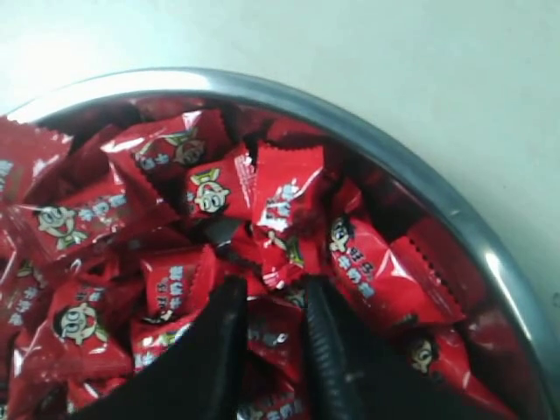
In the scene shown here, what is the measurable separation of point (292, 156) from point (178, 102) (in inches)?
1.55

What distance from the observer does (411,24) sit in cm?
15.3

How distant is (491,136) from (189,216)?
4.12 inches

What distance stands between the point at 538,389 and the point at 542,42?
0.351ft

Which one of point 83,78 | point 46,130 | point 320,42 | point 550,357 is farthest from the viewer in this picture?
point 83,78

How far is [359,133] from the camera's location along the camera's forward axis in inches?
4.57

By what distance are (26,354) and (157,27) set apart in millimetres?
126

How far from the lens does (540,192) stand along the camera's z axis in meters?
0.140

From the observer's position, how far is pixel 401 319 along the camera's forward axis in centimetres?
12.4

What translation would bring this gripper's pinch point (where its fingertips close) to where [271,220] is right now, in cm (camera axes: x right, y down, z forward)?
(-0.2, -2.3, 0.5)

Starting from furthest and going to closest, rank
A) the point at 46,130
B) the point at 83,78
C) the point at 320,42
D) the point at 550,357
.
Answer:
the point at 83,78 > the point at 320,42 > the point at 46,130 > the point at 550,357

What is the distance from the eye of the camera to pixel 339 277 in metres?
0.130

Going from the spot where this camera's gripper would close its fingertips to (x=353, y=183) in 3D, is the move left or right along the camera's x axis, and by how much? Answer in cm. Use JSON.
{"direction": "right", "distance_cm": 2.3}

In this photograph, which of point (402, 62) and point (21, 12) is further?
point (21, 12)

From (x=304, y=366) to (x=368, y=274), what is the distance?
0.035 m

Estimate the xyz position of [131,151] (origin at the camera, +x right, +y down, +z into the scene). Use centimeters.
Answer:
(-4.6, -1.2, 13.6)

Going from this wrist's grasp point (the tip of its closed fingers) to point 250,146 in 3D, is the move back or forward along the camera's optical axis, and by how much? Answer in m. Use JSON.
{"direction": "forward", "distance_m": 0.025}

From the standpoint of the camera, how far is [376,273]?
0.124m

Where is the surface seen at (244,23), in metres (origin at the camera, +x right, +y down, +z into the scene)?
(-0.013, -0.065, 0.167)

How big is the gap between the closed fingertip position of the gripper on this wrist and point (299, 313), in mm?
12

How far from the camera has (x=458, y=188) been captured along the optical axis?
146 millimetres

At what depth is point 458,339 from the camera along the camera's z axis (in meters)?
0.128

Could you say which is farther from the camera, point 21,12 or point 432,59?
point 21,12

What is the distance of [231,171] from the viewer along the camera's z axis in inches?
5.62

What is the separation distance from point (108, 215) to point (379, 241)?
0.267 ft

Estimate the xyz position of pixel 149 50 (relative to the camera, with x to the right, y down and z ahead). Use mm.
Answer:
(-52, -57, 175)

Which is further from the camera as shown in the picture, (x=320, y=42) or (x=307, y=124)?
(x=320, y=42)
